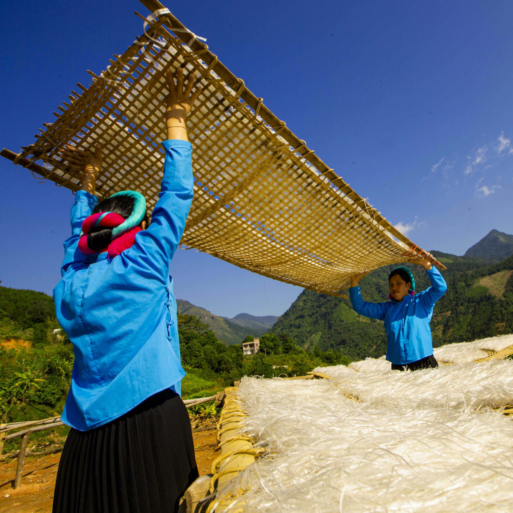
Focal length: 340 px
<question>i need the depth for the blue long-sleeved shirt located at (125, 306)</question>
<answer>102.9 cm.</answer>
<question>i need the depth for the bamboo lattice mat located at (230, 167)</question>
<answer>191.2 cm.</answer>
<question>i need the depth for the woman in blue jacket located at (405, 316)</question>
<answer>239.6 cm.</answer>
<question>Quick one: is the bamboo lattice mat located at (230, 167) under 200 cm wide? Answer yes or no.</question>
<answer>Yes.</answer>
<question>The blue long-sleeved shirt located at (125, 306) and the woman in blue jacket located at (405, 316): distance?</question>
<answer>201.3 cm.</answer>
